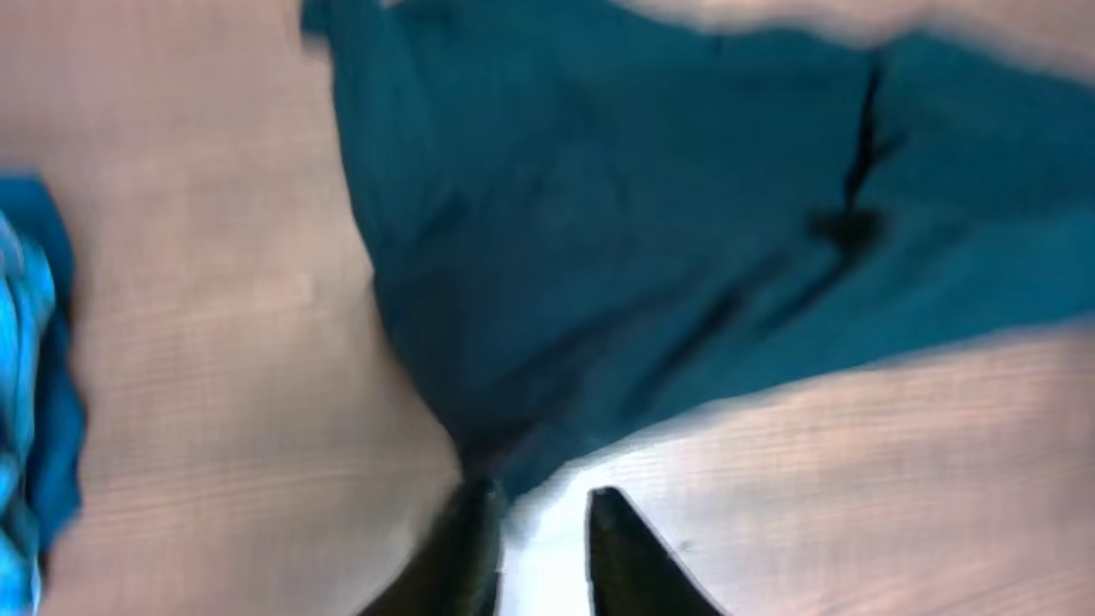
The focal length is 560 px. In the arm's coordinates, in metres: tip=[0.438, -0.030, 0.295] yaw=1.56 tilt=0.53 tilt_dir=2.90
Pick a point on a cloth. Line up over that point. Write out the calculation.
Cloth: pixel (40, 404)
Where the gripper would land: (491, 382)
Error right in the image ≈ -0.272 m
Error up in the image ≈ -0.012 m
Image right, in the arm's axes = (cos(yaw), sin(yaw)) = (cos(1.56), sin(1.56)) = (0.011, 1.000)
Image up, in the arm's axes = (-sin(yaw), cos(yaw)) = (-1.000, 0.011)
Move = error right × image right + error up × image up = -0.272 × (0.011, 1.000) + (-0.012) × (-1.000, 0.011) = (0.009, -0.272) m
Goal = tip + move = (0.438, -0.030) + (0.009, -0.272) = (0.447, -0.302) m
Distance to move = √(0.009² + (-0.272)²) = 0.272 m
Lined up to begin with (within 0.02 m)? 0.272 ≥ 0.02, so no
